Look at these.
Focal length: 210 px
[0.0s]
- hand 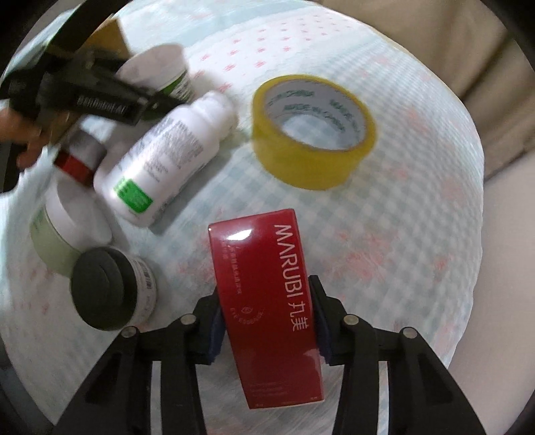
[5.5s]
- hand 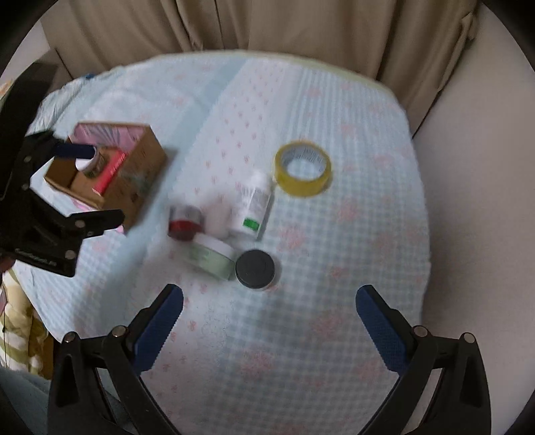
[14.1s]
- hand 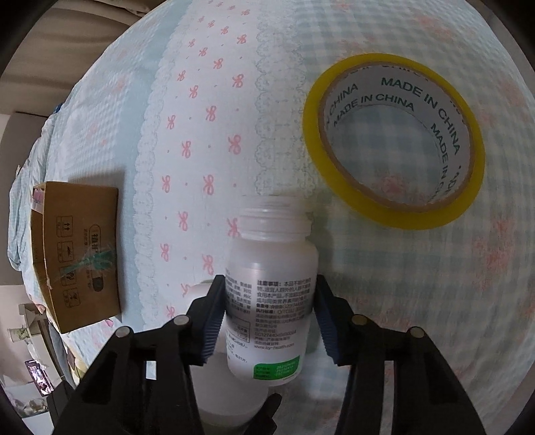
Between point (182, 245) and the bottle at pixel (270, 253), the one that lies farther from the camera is point (182, 245).
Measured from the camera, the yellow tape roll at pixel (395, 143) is 9.8 centimetres away.
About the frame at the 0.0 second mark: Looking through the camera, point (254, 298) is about 8.7 centimetres away.
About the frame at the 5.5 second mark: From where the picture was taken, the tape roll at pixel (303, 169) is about 36.8 centimetres away.
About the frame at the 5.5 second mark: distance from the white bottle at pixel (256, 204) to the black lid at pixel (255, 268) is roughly 9.9 centimetres
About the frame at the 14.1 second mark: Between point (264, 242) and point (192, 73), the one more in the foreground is point (264, 242).
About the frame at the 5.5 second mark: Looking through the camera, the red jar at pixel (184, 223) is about 29.1 centimetres away.
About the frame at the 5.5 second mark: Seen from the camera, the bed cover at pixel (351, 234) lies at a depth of 32.7 centimetres.
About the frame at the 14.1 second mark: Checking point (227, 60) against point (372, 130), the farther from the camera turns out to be point (227, 60).
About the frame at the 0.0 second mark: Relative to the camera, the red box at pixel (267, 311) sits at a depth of 8.6 centimetres.
